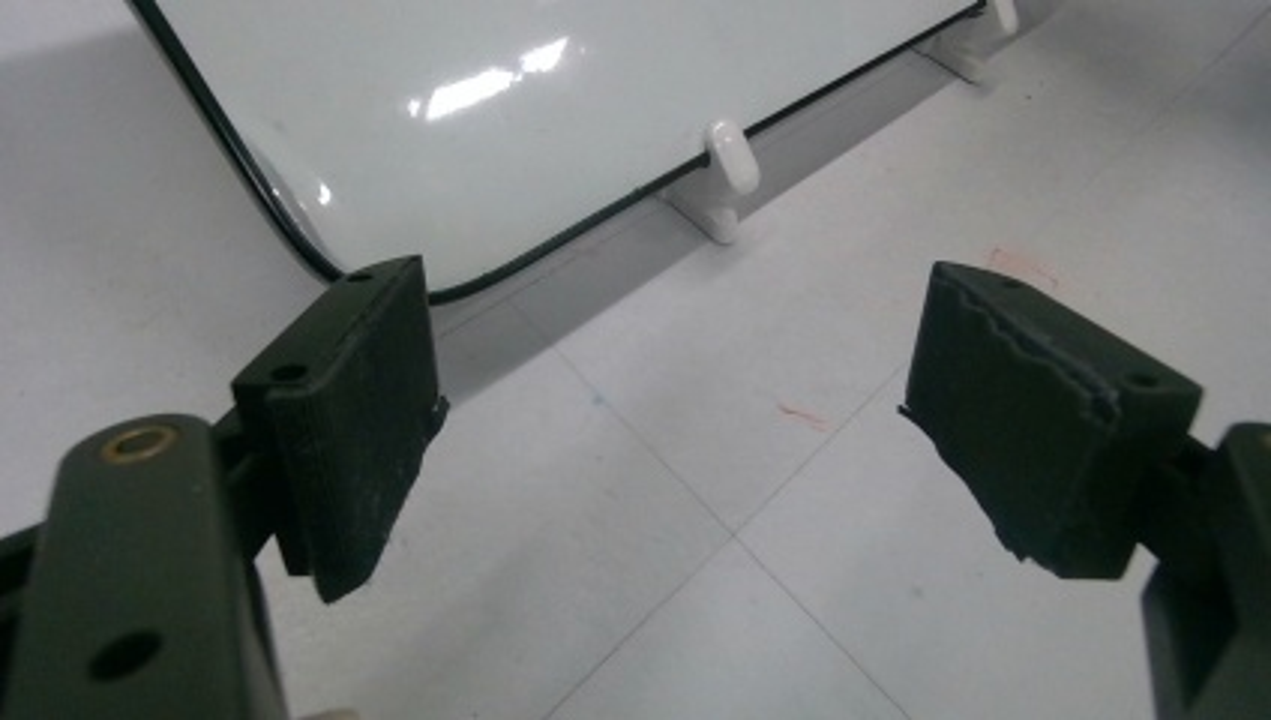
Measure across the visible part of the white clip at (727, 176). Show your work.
Physical span ~ 3.1 cm
Endpoints: (696, 224), (749, 144)
Apparent span = sqrt((749 - 696)**2 + (224 - 144)**2) = 96 px
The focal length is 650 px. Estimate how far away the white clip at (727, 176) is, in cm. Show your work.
Depth = focal length * physical span / apparent span = 650 * 3.1 / 96 = 21.0 cm
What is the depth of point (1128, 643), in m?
0.162
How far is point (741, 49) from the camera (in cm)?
19.9
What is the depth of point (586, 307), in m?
0.194
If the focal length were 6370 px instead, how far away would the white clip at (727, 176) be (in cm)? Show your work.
Depth = focal length * physical span / apparent span = 6370 * 3.1 / 96 = 205.7 cm
